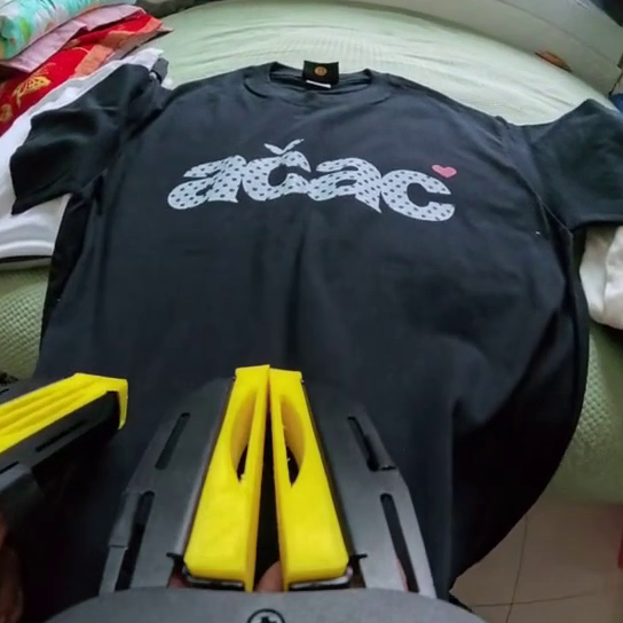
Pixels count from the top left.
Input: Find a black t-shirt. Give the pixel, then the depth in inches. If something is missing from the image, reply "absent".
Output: 321,283, 10in
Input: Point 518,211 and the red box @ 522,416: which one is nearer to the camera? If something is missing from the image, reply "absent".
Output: absent
